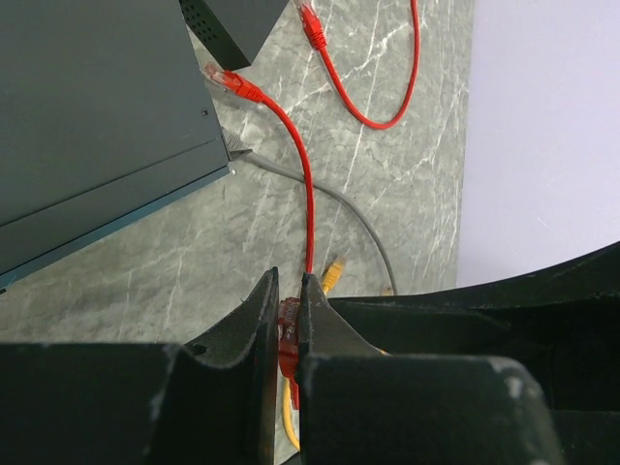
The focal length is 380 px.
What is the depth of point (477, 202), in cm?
74.6
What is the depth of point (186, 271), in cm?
24.8
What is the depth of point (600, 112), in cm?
63.1
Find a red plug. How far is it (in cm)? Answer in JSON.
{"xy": [233, 81], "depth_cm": 25.1}
